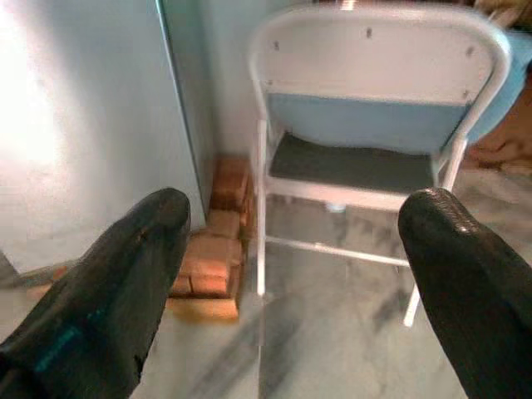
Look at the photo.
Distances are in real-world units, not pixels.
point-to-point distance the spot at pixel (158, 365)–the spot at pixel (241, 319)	23.6 centimetres.
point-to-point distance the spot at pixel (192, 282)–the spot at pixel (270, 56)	60.5 centimetres.
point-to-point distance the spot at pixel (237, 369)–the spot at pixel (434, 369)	48.3 centimetres.
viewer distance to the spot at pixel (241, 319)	92.9 centimetres.
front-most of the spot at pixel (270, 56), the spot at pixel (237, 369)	The spot at pixel (270, 56).
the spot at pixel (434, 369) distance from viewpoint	81.6 centimetres.
